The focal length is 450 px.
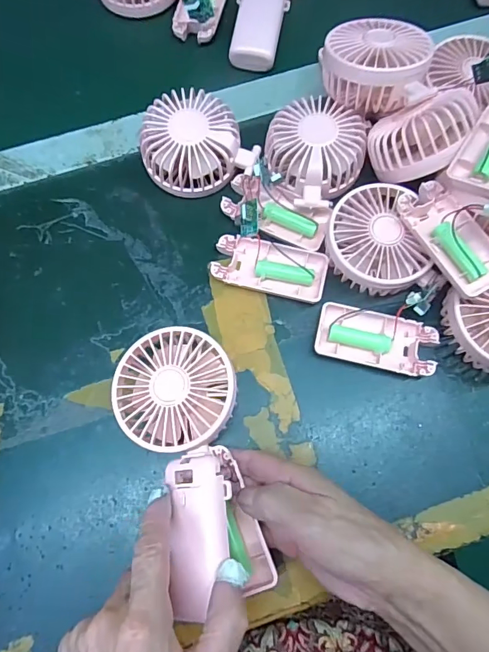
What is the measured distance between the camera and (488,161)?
12.58 inches

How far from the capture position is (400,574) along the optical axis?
9.53 inches

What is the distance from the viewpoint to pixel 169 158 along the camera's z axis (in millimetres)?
371

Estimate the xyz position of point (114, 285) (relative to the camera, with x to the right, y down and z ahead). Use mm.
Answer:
(-111, -35, 381)

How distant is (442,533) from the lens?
320 millimetres

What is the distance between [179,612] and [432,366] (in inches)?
9.56

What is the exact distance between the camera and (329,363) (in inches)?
14.21

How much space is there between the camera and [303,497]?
0.259 meters

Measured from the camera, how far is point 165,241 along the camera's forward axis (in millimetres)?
394

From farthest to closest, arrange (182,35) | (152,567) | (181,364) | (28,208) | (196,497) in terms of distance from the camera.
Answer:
1. (182,35)
2. (28,208)
3. (181,364)
4. (196,497)
5. (152,567)

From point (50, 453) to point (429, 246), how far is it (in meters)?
0.322

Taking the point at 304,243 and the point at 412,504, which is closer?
the point at 412,504

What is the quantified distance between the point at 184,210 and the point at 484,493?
0.333 metres

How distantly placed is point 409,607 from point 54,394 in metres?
0.283

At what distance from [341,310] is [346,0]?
47.5cm

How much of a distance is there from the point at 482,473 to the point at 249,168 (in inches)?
12.16

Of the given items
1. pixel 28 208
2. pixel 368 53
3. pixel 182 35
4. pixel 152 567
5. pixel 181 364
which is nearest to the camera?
pixel 152 567

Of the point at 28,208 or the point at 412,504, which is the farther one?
the point at 28,208

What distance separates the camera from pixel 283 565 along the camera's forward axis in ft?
1.043

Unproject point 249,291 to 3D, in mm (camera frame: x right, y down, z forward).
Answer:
(4, -29, 376)

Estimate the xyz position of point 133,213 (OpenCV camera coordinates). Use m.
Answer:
(-0.101, -0.102, 0.403)

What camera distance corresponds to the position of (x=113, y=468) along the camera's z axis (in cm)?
33.7

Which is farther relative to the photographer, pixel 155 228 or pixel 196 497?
pixel 155 228
